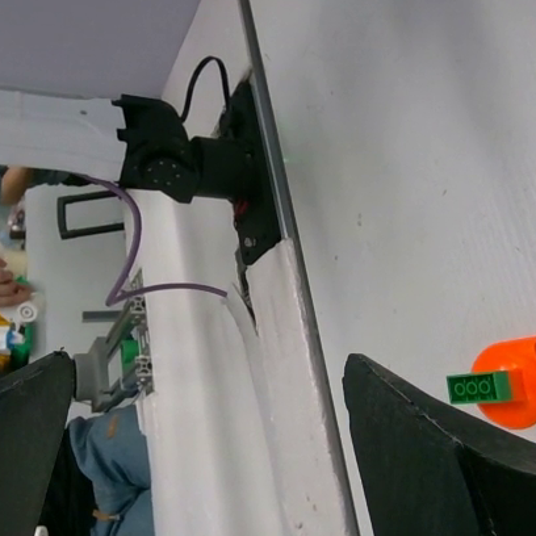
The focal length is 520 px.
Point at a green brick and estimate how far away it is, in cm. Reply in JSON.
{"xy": [474, 386], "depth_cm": 26.9}
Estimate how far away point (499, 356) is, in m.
0.283
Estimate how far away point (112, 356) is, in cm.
119.3
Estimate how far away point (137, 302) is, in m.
0.981
